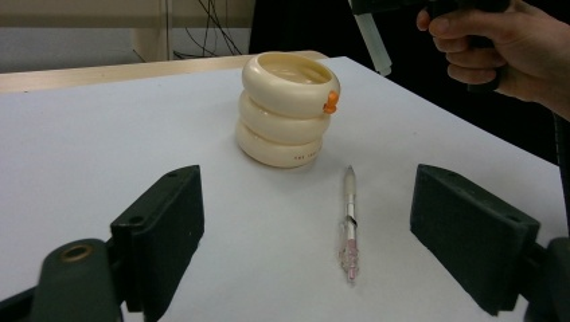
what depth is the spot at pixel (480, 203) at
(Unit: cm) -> 7.9
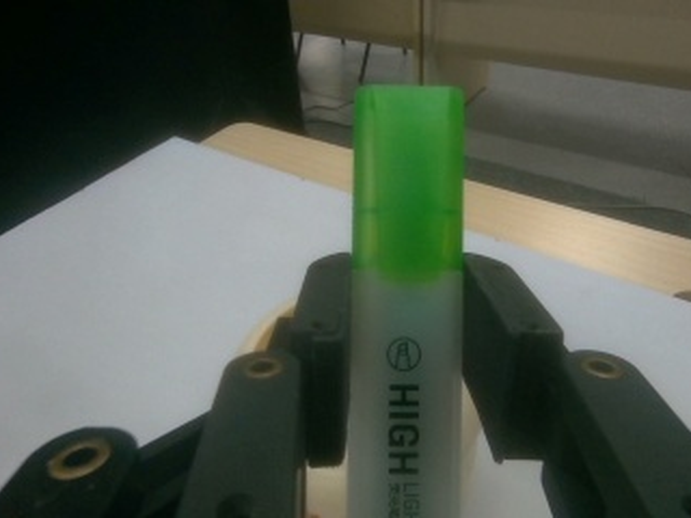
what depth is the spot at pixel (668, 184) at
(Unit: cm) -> 151.8
